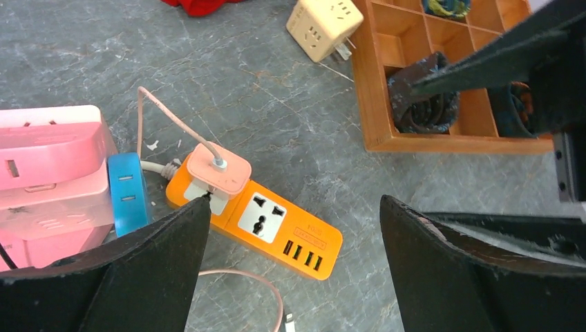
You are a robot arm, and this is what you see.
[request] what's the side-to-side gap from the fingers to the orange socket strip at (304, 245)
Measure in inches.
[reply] right: 0.3 inches
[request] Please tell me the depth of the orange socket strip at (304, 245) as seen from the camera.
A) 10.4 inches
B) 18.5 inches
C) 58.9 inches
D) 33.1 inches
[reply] A
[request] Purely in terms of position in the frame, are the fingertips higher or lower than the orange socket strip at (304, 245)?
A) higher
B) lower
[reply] A
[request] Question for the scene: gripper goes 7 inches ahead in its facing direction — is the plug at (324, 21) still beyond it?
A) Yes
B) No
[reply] A
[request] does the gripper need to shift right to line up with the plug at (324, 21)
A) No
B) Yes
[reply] B
